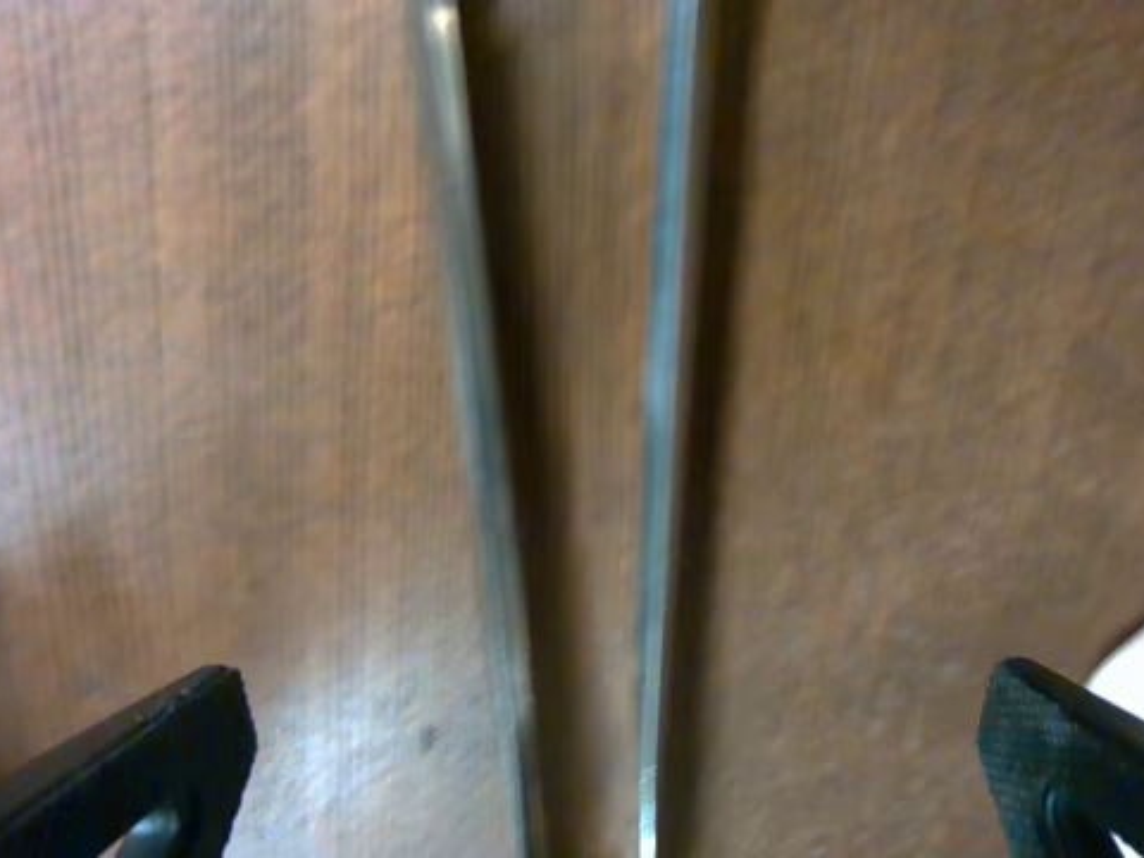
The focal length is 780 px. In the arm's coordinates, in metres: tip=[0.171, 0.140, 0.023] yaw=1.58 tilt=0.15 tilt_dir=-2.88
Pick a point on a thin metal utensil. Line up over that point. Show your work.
Thin metal utensil: pixel (432, 36)
Spot straight below the gripper: (623, 564)
Error right in the image ≈ -0.028 m
Error up in the image ≈ 0.080 m
Image right, in the arm's axes = (cos(yaw), sin(yaw)) = (cos(1.58), sin(1.58)) = (-0.009, 1.000)
Image up, in the arm's axes = (-sin(yaw), cos(yaw)) = (-1.000, -0.009)
Move = error right * image right + error up * image up = -0.028 * (-0.009, 1.000) + 0.080 * (-1.000, -0.009) = (-0.080, -0.029) m
New position = tip + move = (0.171, 0.140) + (-0.080, -0.029) = (0.091, 0.111) m
Distance to move = sqrt((-0.080)^2 + (-0.029)^2) = 0.085 m
Lined up already (within 0.02 m)? 0.085 >= 0.02, so no
